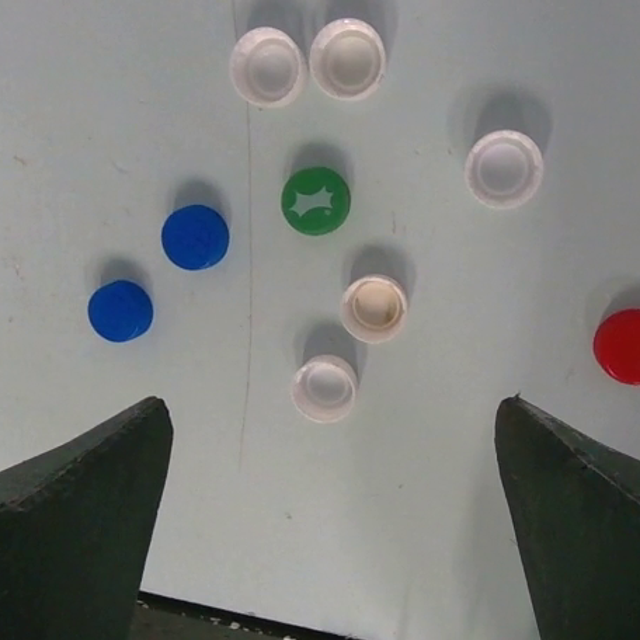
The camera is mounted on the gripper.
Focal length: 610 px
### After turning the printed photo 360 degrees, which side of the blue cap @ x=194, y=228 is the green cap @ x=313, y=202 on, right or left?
right

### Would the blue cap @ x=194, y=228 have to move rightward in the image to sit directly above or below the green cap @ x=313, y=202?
yes

